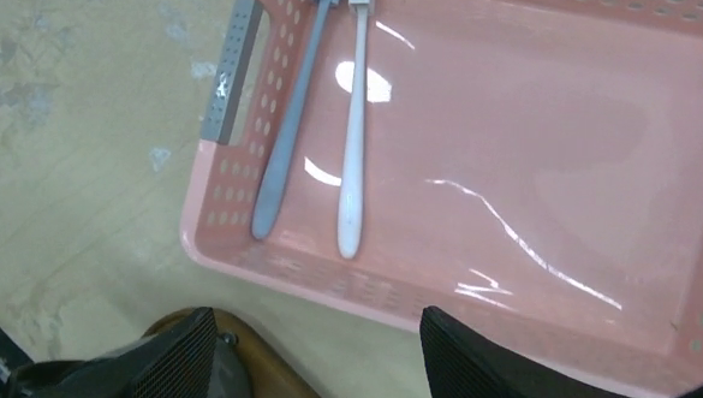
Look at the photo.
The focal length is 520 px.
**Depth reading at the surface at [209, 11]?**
Approx. 361 mm

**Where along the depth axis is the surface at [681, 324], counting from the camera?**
Approx. 313 mm

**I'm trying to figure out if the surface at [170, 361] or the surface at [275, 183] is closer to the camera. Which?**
The surface at [170, 361]

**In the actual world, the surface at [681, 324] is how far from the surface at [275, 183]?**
Approx. 257 mm

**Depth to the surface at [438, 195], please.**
Approx. 336 mm

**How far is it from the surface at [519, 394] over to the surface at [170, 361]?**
Approx. 61 mm

